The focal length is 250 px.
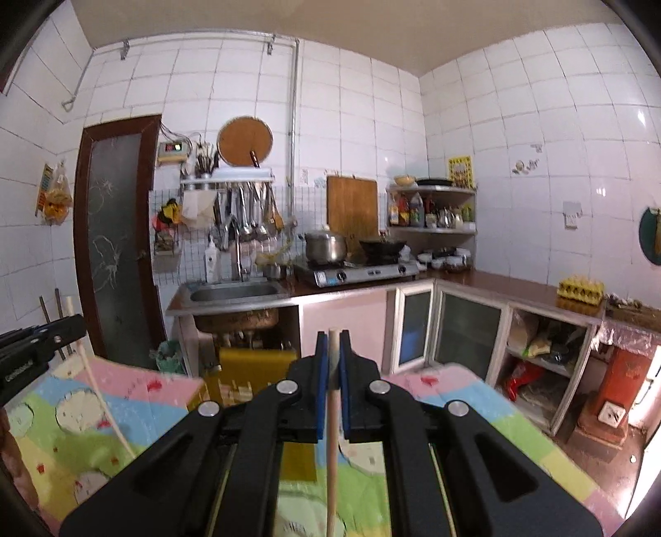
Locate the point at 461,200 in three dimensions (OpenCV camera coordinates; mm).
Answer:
(1065, -582, 1832)

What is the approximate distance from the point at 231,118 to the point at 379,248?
4.295 feet

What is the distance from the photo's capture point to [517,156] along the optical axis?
135.0 cm

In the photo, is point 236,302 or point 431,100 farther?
point 431,100

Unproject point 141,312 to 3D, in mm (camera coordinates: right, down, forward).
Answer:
(-1257, 272, 1322)

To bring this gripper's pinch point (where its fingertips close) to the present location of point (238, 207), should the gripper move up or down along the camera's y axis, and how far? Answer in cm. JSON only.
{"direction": "up", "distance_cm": 42.5}

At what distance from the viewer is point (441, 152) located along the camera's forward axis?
2000 millimetres

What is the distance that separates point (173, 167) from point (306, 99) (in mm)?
1062

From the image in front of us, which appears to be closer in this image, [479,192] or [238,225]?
[238,225]

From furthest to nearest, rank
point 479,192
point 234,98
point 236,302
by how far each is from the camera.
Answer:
1. point 479,192
2. point 234,98
3. point 236,302

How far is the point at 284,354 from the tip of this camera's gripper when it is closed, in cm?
20.9

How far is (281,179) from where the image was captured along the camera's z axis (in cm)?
160.3

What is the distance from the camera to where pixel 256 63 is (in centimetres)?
135.1

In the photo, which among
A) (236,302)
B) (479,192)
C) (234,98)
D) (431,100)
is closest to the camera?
(236,302)

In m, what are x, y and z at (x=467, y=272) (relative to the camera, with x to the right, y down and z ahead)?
(1.030, 0.008, 1.737)

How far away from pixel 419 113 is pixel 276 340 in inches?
93.84

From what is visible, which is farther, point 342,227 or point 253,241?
point 342,227

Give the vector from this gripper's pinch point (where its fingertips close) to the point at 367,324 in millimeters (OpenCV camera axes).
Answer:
(207, 268, 1314)

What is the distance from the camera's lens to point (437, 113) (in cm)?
192.6

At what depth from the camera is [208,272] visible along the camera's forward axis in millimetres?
1430

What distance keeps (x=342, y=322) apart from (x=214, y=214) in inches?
38.06

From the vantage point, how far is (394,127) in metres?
1.952

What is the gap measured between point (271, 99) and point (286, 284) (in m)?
1.304

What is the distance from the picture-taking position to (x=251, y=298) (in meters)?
1.107

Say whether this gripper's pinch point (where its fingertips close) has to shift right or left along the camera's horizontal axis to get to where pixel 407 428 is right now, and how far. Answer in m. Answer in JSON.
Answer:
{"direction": "right", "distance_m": 0.018}

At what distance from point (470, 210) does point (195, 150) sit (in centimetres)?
203.8

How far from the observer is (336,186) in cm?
177.5
